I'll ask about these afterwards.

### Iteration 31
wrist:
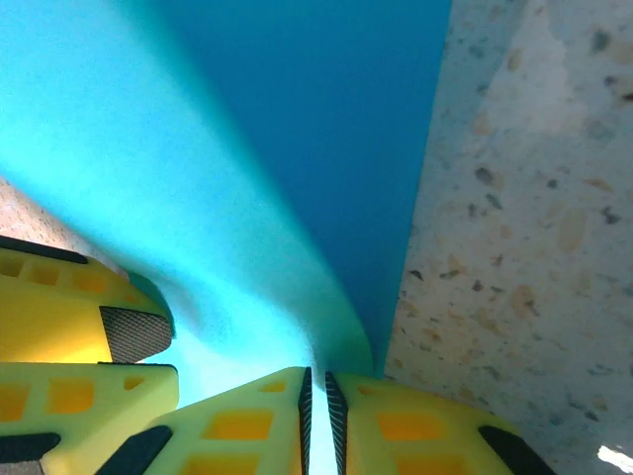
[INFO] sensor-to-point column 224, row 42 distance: 6.3cm
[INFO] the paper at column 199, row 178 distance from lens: 8.3cm
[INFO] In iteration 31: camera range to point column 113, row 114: 8.7cm

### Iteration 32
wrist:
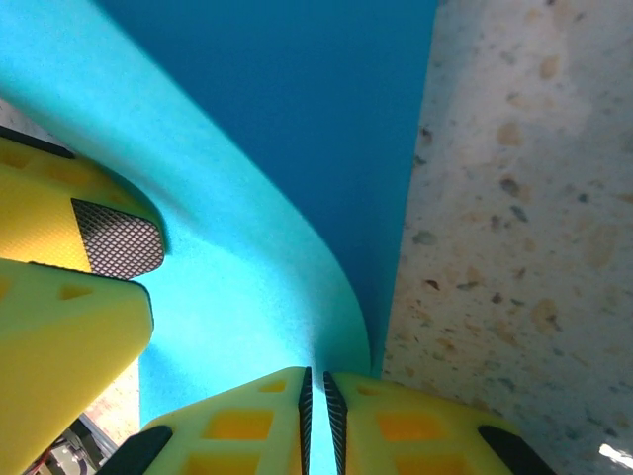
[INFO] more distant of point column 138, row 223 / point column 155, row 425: point column 138, row 223
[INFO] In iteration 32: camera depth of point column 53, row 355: 6.4cm
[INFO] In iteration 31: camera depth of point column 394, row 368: 7.8cm
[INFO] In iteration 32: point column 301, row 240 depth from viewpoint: 7.3cm
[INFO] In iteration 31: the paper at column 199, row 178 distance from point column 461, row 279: 5.7cm
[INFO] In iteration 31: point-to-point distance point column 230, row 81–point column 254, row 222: 2.7cm
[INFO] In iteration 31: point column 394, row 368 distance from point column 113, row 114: 8.3cm
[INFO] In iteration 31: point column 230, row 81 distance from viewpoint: 6.6cm
